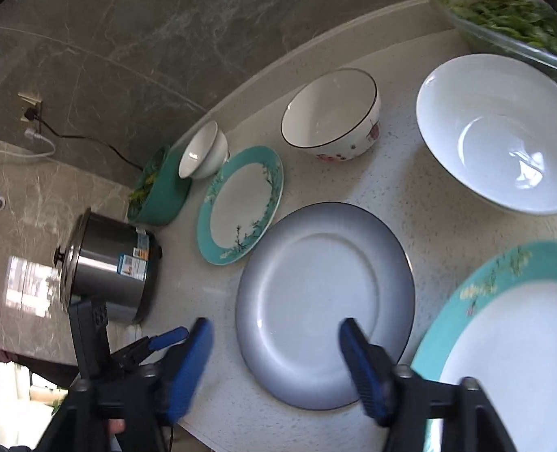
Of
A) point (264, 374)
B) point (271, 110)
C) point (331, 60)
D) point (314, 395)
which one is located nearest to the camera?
point (314, 395)

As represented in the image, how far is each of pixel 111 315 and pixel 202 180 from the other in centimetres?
33.1

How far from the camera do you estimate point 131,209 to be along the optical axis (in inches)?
18.89

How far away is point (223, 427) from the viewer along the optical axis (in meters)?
0.232

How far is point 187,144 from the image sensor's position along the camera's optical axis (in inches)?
20.09

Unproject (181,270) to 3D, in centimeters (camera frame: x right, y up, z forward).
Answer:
(-17.0, -7.5, 40.9)

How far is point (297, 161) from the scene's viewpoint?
297mm

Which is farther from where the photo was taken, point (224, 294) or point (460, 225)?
point (224, 294)

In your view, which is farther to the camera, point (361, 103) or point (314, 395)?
point (361, 103)

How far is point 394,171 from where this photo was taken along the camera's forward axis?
204 mm

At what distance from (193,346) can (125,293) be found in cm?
41.5

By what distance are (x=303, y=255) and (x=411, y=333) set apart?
0.414 feet

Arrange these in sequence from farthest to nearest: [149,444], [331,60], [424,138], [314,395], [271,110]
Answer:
[271,110] → [331,60] → [314,395] → [424,138] → [149,444]

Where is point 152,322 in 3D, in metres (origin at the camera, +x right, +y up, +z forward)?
(-0.262, -0.194, 0.438)

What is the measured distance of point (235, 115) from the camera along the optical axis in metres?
0.433

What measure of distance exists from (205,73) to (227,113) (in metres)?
0.092

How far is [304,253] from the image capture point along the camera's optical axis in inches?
9.50

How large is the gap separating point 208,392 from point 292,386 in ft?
0.509

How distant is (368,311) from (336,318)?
29 millimetres

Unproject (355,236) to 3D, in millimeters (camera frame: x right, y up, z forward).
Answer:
(67, -8, 209)

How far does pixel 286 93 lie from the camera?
0.376 meters

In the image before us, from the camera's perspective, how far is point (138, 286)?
1.359 ft

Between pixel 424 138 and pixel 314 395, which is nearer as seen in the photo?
pixel 424 138
